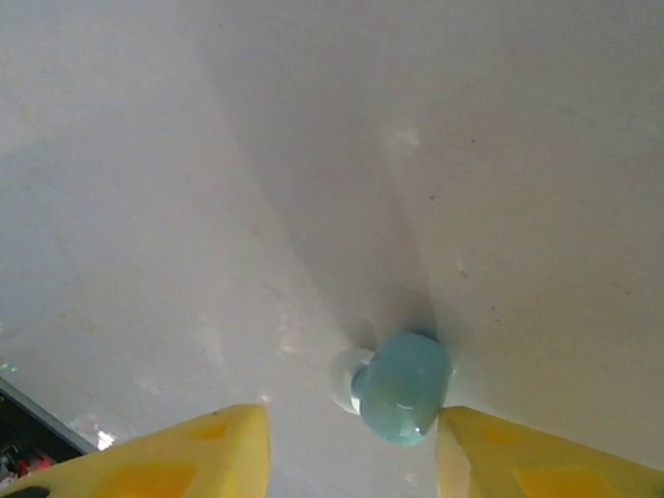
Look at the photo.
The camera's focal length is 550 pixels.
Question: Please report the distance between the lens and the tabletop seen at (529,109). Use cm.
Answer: 6.3 cm

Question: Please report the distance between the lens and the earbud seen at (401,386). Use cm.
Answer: 9.0 cm

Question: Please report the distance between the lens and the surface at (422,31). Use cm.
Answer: 6.6 cm

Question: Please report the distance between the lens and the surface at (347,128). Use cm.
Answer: 8.0 cm

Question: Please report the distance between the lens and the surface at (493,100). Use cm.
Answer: 6.5 cm

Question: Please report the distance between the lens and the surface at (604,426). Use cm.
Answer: 8.3 cm

